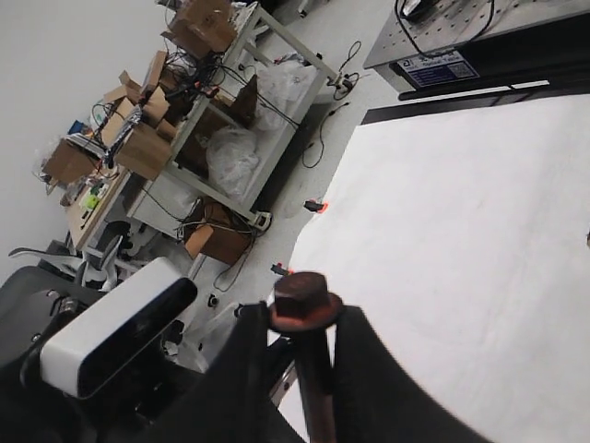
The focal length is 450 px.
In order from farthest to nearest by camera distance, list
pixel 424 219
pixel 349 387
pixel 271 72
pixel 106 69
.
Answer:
pixel 106 69 → pixel 271 72 → pixel 424 219 → pixel 349 387

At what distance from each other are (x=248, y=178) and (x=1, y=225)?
2.286m

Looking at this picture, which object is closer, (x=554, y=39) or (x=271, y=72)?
(x=554, y=39)

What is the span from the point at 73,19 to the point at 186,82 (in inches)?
81.66

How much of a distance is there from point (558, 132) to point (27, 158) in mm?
4088

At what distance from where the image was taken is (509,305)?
1.411 feet

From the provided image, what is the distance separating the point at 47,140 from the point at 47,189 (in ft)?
1.346

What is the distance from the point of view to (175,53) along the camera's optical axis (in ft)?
9.231

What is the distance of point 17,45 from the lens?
370.1cm

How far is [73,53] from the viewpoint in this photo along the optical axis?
3.894 metres

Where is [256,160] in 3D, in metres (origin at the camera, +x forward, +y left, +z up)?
(2.729, 0.250, 0.259)

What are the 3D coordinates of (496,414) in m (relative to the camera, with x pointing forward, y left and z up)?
(0.391, -0.169, -0.180)

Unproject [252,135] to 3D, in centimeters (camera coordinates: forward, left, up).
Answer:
(292.8, 29.8, 43.9)

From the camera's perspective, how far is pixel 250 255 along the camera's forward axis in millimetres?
2598

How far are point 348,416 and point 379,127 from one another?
705 mm

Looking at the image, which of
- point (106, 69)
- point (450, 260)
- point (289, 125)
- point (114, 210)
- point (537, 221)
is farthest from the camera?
point (106, 69)

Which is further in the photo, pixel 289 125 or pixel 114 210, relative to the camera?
pixel 114 210

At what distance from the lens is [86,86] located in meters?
3.942

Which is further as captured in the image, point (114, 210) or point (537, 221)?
point (114, 210)

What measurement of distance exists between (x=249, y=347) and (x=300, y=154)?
268.2 cm

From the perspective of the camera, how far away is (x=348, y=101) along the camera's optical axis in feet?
8.462

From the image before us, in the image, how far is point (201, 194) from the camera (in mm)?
2823

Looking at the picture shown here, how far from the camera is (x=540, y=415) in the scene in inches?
14.33
